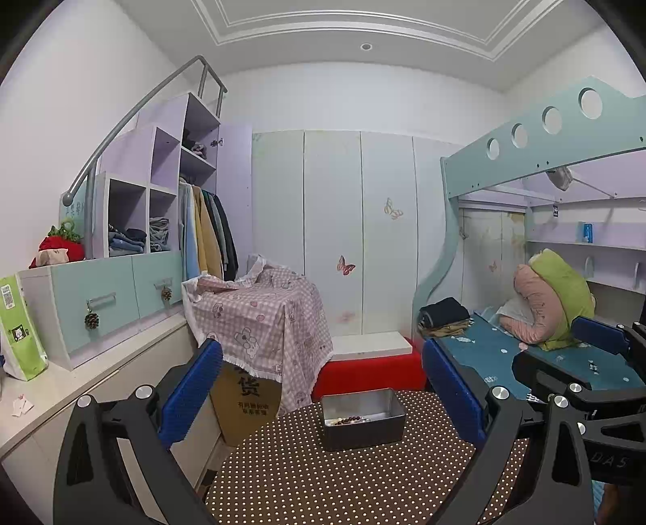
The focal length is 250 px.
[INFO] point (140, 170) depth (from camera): 78.4 cm
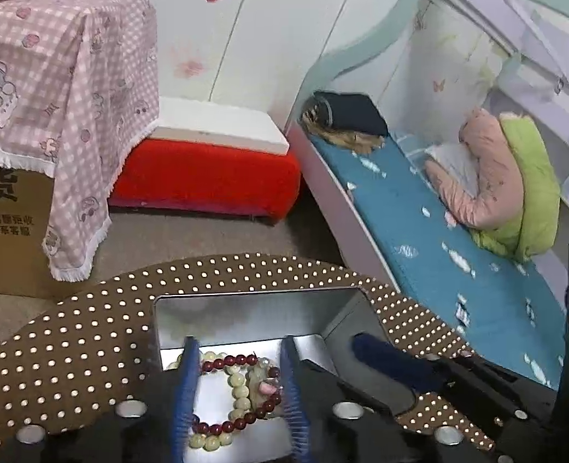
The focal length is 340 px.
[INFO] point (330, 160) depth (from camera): 125.8 cm
